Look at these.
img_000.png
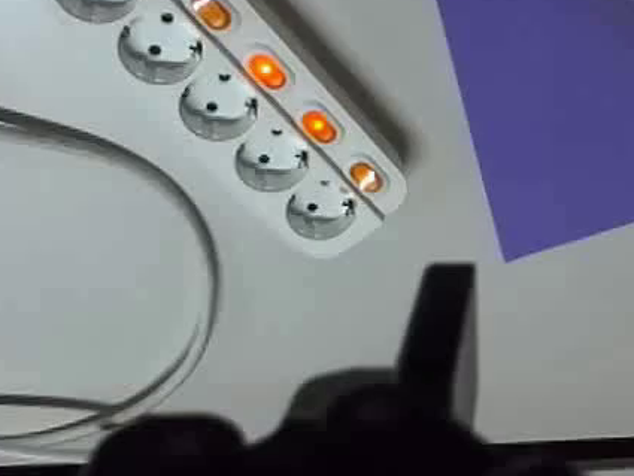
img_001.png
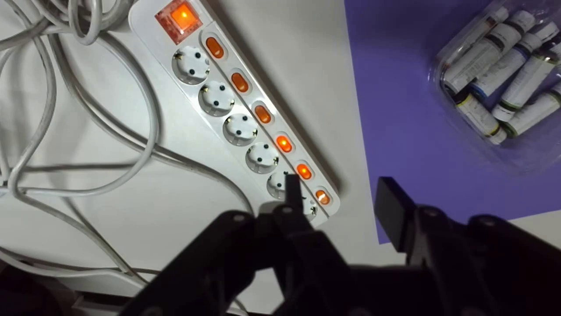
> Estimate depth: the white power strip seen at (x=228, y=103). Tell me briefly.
0.366 metres from the camera.
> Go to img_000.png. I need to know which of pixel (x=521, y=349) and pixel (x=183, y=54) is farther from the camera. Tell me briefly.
Pixel (x=521, y=349), I'd say.
